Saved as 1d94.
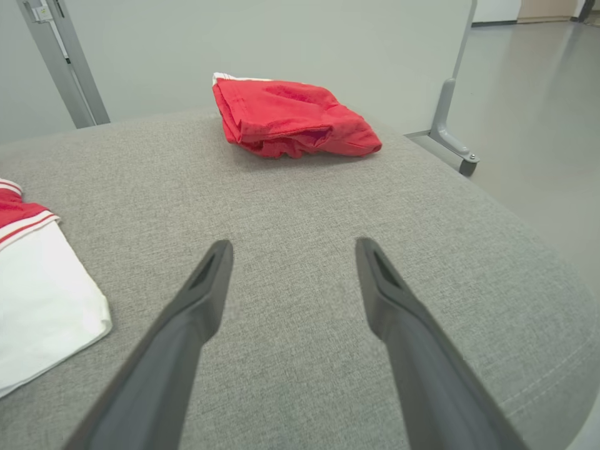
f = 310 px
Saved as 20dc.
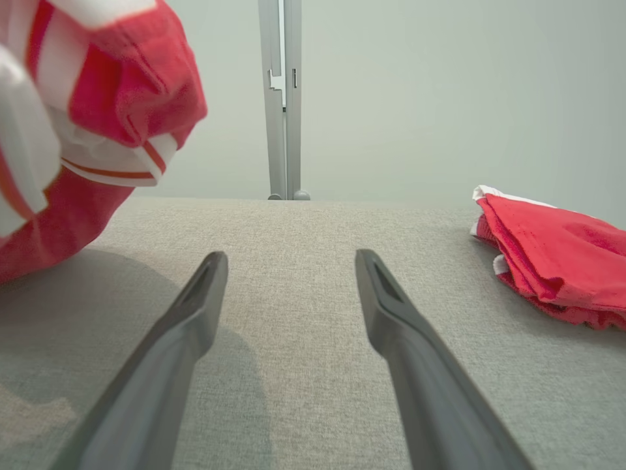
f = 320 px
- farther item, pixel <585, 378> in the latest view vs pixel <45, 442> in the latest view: pixel <585, 378> in the latest view
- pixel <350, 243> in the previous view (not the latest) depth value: 9.1 inches
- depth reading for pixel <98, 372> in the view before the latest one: 6.2 inches
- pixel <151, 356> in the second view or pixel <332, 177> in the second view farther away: pixel <332, 177> in the second view
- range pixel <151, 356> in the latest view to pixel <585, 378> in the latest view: 10.5 inches
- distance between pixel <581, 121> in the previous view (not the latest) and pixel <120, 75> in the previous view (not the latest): 73.5 inches
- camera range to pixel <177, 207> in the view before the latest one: 9.8 inches
